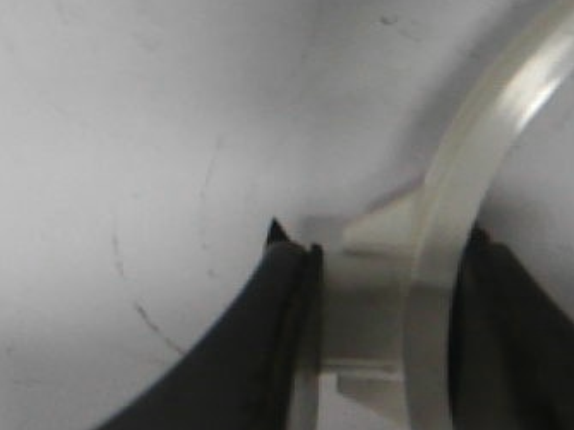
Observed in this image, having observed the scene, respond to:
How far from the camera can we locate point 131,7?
0.130m

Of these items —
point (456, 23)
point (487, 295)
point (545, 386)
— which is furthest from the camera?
point (456, 23)

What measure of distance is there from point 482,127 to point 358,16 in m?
0.028

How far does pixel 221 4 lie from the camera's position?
129mm

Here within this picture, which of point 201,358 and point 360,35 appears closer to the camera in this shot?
point 201,358

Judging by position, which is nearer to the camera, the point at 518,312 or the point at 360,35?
the point at 518,312

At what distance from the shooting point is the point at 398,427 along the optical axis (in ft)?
0.474

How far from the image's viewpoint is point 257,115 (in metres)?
0.133

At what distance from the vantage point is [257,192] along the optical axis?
0.447ft

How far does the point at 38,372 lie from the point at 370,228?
59 millimetres

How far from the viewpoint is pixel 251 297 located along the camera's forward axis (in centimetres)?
10.7

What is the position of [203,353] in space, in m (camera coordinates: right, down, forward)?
(-0.009, 0.014, 0.093)

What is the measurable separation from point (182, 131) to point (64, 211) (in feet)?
0.074

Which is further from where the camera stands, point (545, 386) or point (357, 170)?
point (357, 170)

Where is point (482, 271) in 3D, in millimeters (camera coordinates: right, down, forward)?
(26, 8, 113)

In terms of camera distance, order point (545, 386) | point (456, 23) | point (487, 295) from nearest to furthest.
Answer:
point (545, 386)
point (487, 295)
point (456, 23)

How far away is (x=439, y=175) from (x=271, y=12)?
0.036 m

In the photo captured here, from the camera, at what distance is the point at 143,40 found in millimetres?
132

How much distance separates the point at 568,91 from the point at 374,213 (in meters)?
0.036

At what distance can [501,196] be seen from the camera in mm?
133

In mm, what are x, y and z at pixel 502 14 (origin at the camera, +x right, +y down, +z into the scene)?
(34, -31, 126)

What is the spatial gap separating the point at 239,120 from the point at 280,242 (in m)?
0.021

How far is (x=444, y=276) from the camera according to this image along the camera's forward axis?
0.120m
